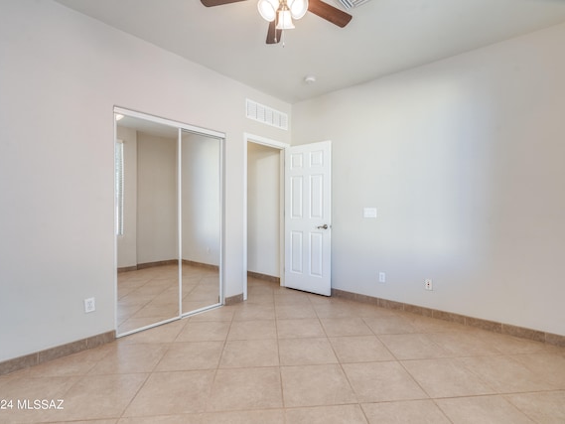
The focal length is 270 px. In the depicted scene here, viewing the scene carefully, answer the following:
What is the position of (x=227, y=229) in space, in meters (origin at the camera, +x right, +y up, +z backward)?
(-0.69, -0.23, -3.51)

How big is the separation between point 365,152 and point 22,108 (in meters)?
3.37

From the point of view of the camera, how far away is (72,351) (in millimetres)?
2358

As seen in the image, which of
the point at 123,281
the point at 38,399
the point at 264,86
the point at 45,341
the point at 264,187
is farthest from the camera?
the point at 264,187

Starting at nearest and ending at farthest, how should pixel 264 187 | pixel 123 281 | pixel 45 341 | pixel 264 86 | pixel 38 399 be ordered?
pixel 38 399 < pixel 45 341 < pixel 123 281 < pixel 264 86 < pixel 264 187

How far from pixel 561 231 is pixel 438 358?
1598 mm

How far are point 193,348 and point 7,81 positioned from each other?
249cm

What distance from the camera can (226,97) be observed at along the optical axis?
3498mm

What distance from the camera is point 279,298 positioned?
3.78 m

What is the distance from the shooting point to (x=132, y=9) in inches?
92.0

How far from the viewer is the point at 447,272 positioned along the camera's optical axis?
9.62ft

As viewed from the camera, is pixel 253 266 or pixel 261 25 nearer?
pixel 261 25

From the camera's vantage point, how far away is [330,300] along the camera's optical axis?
370cm

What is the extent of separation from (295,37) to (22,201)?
105 inches

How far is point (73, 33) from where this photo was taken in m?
2.37

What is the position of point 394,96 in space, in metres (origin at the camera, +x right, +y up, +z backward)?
(1.39, 1.42, -3.30)

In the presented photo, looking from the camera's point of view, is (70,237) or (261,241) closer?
(70,237)

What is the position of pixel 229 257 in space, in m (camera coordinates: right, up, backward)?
(-0.67, -0.59, -3.54)

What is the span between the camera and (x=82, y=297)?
2416mm

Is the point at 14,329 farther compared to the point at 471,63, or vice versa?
the point at 471,63

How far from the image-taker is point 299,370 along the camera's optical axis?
2.05 metres

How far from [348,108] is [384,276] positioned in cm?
230

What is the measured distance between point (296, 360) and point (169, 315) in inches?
63.5
